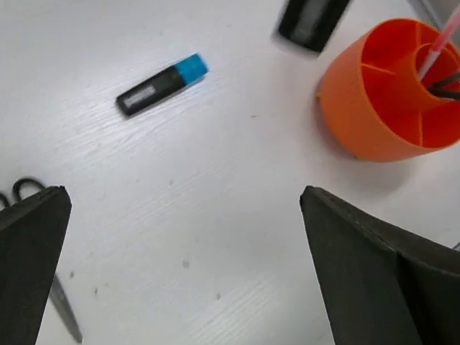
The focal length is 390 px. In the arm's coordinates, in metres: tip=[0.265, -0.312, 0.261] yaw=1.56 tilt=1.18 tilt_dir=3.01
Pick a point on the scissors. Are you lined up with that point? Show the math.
Scissors: at (63, 311)
Where the gripper would land, going straight down: (125, 235)
Offset right in the picture ≈ -0.052 m
Offset up in the picture ≈ -0.068 m
Picture right, in the arm's axes = (cos(yaw), sin(yaw)) = (cos(1.56), sin(1.56)) = (0.011, 1.000)
Picture up, in the arm's axes = (-sin(yaw), cos(yaw)) = (-1.000, 0.011)
Move = offset right × picture right + offset up × picture up = -0.052 × (0.011, 1.000) + (-0.068) × (-1.000, 0.011) = (0.067, -0.053) m
New position = tip + move = (0.265, -0.312) + (0.067, -0.053) = (0.332, -0.365) m
Length of the move = √(0.067² + (-0.053)²) = 0.085 m
Lined up (within 0.02 m)? 0.085 ≥ 0.02, so no
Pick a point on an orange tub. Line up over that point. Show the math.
Orange tub: at (360, 96)
Where the gripper would land, going straight down: (125, 235)
Offset right in the picture ≈ 0.215 m
Offset up in the picture ≈ 0.130 m
Picture right, in the arm's axes = (cos(yaw), sin(yaw)) = (cos(1.56), sin(1.56)) = (0.011, 1.000)
Picture up, in the arm's axes = (-sin(yaw), cos(yaw)) = (-1.000, 0.011)
Move = offset right × picture right + offset up × picture up = 0.215 × (0.011, 1.000) + 0.130 × (-1.000, 0.011) = (-0.128, 0.216) m
New position = tip + move = (0.265, -0.312) + (-0.128, 0.216) = (0.137, -0.096) m
Length of the move = √((-0.128)² + 0.216²) = 0.251 m
Lined up before the move (within 0.02 m)? 0.251 ≥ 0.02, so no
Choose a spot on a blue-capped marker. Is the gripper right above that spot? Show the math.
Blue-capped marker: at (190, 71)
Where the gripper would land, going straight down: (125, 235)
Offset right in the picture ≈ 0.060 m
Offset up in the picture ≈ 0.172 m
Picture right, in the arm's axes = (cos(yaw), sin(yaw)) = (cos(1.56), sin(1.56)) = (0.011, 1.000)
Picture up, in the arm's axes = (-sin(yaw), cos(yaw)) = (-1.000, 0.011)
Move = offset right × picture right + offset up × picture up = 0.060 × (0.011, 1.000) + 0.172 × (-1.000, 0.011) = (-0.171, 0.062) m
New position = tip + move = (0.265, -0.312) + (-0.171, 0.062) = (0.094, -0.250) m
Length of the move = √((-0.171)² + 0.062²) = 0.182 m
Lined up (within 0.02 m)? 0.182 ≥ 0.02, so no
